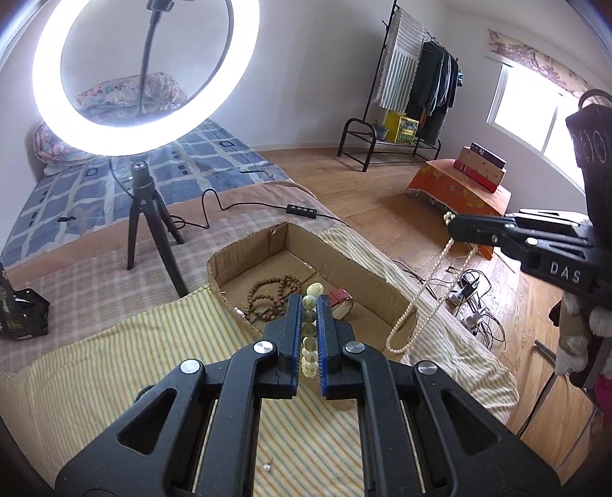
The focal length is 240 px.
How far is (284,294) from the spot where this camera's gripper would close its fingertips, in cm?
22.2

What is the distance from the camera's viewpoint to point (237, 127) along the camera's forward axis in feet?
4.938

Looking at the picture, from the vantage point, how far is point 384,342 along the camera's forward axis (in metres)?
0.305

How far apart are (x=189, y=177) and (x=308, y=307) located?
25.64 inches

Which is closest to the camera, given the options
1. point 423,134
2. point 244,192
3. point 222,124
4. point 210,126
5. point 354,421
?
point 354,421

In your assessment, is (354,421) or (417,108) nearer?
(354,421)

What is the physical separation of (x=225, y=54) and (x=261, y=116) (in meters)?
1.562

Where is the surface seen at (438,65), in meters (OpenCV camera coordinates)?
(1.170, -1.564, 1.415)

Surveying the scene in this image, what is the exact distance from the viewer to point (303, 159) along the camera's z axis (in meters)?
1.744

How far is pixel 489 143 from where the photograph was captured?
2.130 metres

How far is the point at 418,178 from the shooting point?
4.924ft

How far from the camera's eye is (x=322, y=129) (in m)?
1.943

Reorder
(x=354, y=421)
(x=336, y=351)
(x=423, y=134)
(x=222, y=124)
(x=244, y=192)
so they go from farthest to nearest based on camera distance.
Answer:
(x=423, y=134) → (x=222, y=124) → (x=244, y=192) → (x=354, y=421) → (x=336, y=351)

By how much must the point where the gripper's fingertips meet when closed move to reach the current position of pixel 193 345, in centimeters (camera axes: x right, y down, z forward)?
(-14.5, 10.0, 12.6)

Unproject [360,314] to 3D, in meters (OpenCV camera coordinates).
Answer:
(0.082, 0.111, 0.339)

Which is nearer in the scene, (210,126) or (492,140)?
(210,126)

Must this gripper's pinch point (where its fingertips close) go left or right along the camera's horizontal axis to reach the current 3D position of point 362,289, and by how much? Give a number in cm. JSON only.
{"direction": "right", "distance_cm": 8.5}

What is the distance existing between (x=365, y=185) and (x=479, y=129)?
214.0 centimetres

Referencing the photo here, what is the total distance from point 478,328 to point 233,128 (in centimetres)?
185.2

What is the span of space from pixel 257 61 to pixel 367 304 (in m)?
1.646

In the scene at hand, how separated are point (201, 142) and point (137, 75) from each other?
32.95 inches

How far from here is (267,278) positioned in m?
0.366

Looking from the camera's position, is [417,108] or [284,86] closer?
[284,86]

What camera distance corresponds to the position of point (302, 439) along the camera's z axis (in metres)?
0.194

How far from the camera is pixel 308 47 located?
52.37 inches

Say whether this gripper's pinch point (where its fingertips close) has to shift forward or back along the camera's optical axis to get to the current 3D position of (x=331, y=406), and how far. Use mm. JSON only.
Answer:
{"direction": "forward", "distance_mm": 101}

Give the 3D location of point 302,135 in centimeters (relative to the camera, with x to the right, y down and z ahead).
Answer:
(-3.6, -90.8, 187.8)
